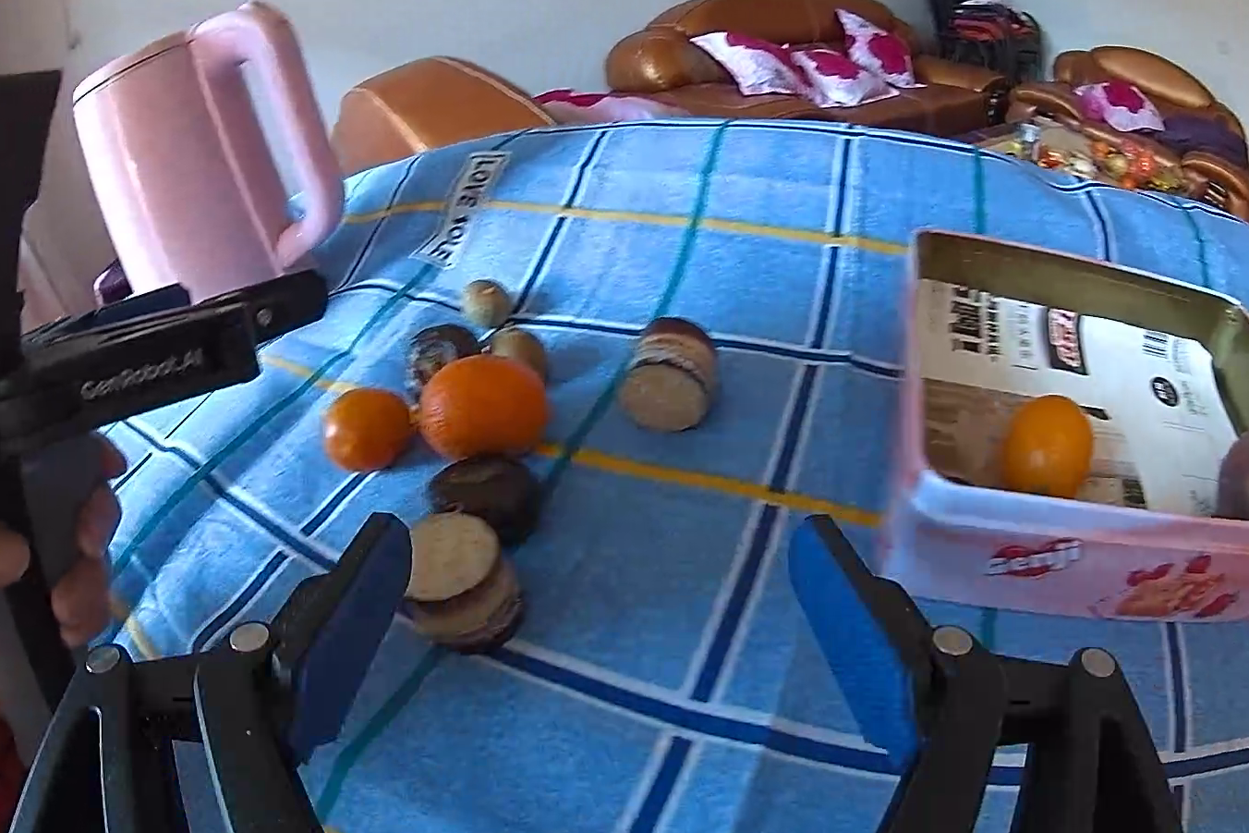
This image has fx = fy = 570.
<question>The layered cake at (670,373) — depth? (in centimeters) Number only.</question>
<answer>19.9</answer>
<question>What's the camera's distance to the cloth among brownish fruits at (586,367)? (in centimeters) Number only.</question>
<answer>25.3</answer>
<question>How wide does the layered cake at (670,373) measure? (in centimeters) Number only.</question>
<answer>3.3</answer>
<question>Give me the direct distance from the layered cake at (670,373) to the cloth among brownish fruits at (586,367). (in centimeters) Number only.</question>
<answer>6.2</answer>
